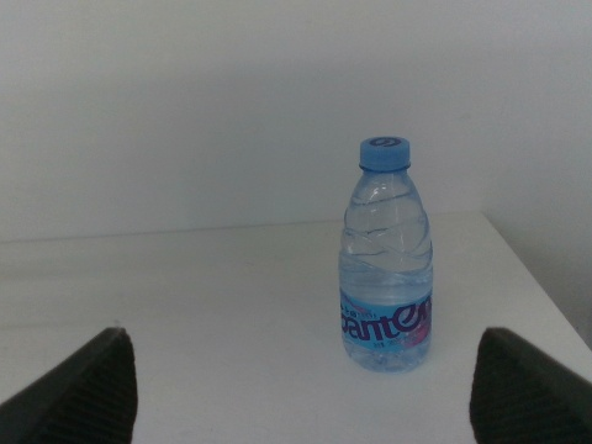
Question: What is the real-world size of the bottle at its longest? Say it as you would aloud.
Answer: seventeen centimetres

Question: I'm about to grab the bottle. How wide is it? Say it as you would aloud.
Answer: six centimetres

